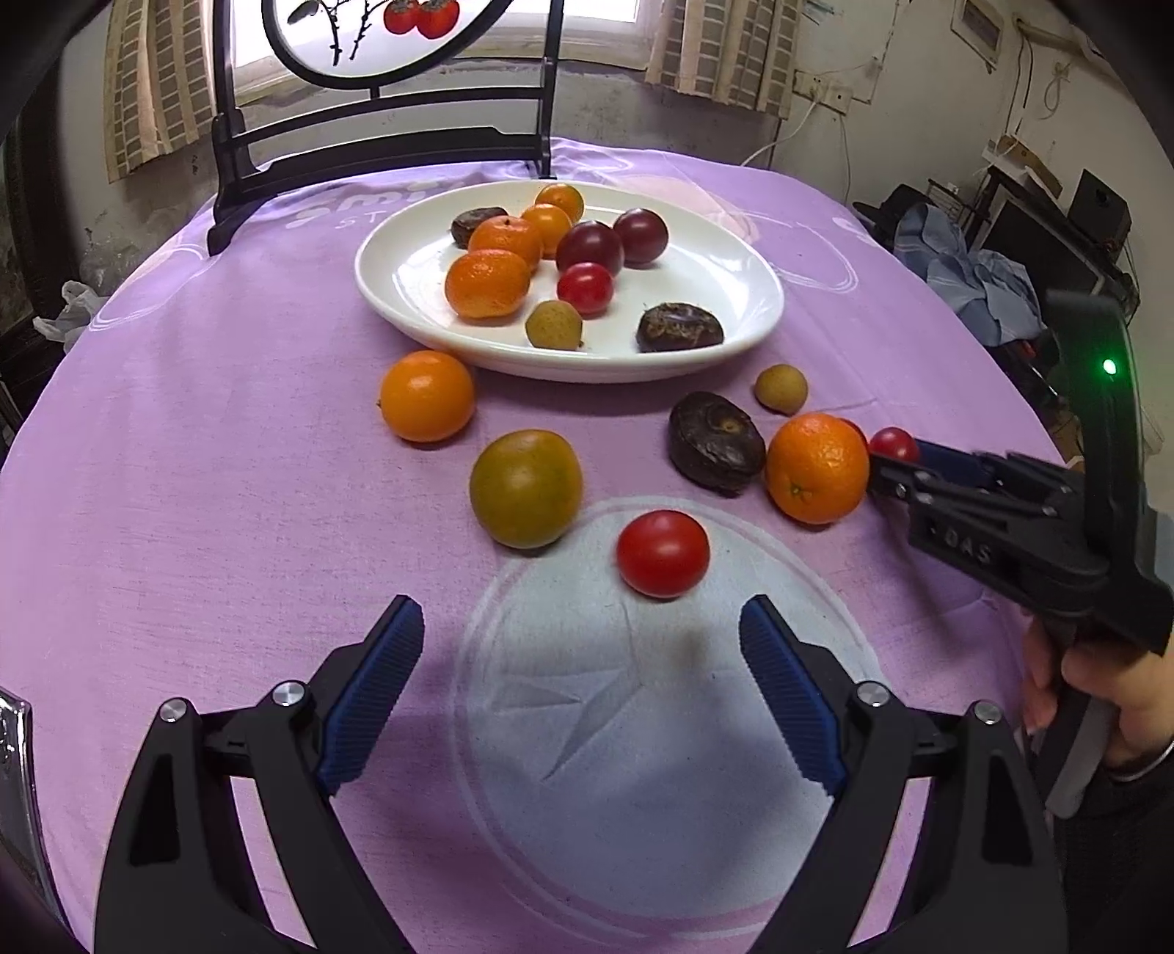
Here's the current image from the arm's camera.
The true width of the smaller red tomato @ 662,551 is 3 cm.
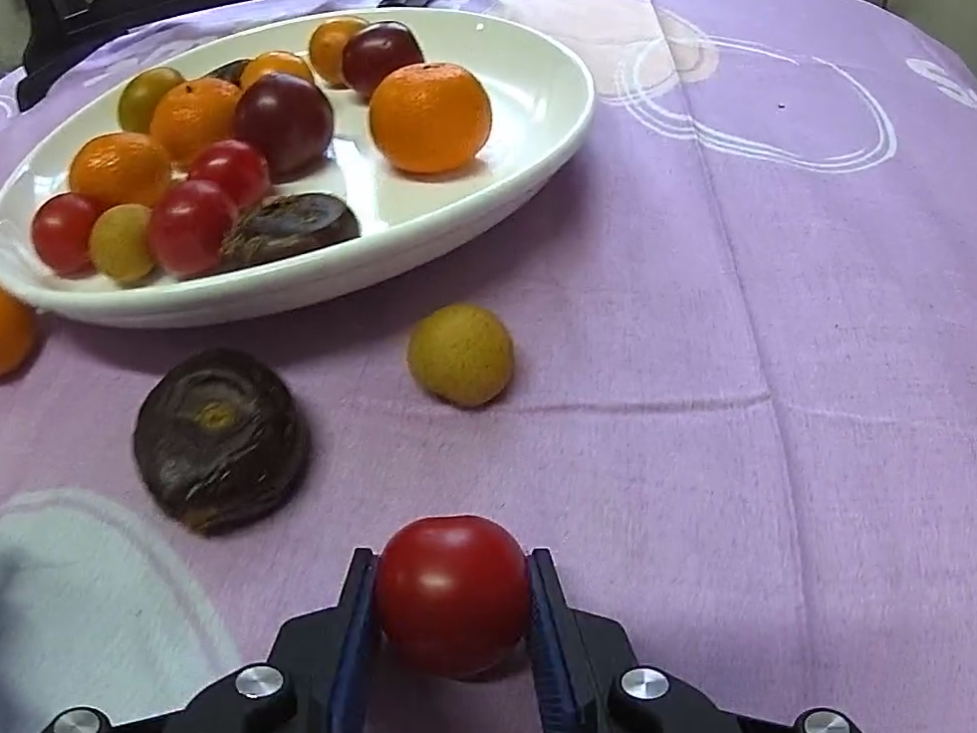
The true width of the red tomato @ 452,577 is 3 cm.
